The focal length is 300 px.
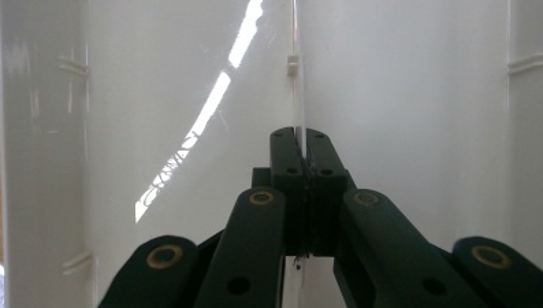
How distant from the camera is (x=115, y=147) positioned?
17.8 centimetres

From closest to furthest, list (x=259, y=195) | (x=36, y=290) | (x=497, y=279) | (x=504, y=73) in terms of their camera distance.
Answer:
(x=497, y=279) < (x=259, y=195) < (x=36, y=290) < (x=504, y=73)

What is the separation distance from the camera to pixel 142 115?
0.177m

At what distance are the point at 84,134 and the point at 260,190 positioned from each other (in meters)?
0.144

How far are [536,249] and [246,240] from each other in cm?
18.1

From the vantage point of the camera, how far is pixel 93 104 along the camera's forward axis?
17.8 centimetres

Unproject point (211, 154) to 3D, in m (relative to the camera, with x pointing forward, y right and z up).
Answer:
(0.175, -0.035, 0.000)

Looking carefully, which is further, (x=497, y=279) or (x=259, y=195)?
(x=259, y=195)

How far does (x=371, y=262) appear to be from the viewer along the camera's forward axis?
62 mm

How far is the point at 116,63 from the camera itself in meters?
0.177

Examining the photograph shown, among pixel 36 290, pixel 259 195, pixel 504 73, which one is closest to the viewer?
pixel 259 195

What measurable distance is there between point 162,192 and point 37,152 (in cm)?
6.3

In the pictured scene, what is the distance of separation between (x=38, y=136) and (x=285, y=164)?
0.127 m

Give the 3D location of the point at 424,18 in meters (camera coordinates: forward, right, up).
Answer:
(0.165, 0.086, 0.076)

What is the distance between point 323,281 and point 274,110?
10.3cm

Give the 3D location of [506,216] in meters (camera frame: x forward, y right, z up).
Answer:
(0.168, 0.137, -0.037)

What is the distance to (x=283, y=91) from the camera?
17.2cm

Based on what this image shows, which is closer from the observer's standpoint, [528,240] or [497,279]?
[497,279]

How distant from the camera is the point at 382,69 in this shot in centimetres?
16.7

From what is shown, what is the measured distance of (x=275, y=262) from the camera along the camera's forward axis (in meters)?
0.058

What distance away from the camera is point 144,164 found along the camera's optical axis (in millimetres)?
178

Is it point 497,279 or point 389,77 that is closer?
point 497,279

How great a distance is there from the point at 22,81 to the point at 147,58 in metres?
0.062
